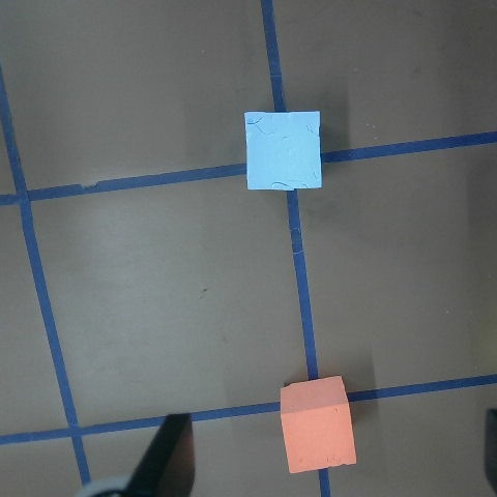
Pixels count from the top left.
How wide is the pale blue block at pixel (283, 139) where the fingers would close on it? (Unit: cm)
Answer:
5.6
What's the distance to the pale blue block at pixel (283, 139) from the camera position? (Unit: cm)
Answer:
37.9
